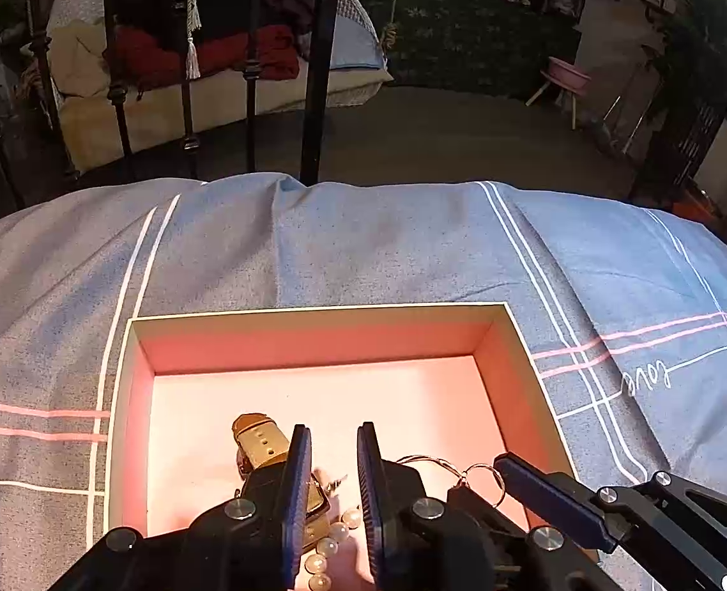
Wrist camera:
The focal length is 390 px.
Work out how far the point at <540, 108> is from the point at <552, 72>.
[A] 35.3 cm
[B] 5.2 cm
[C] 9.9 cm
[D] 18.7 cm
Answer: A
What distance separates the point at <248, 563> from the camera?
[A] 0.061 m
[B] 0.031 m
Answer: A
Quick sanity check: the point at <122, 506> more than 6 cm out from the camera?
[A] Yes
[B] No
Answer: A
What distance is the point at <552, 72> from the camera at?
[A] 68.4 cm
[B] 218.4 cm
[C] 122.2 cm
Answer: B
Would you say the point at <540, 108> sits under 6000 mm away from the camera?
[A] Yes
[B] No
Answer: A
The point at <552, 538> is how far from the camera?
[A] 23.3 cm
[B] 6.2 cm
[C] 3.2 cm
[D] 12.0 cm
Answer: B
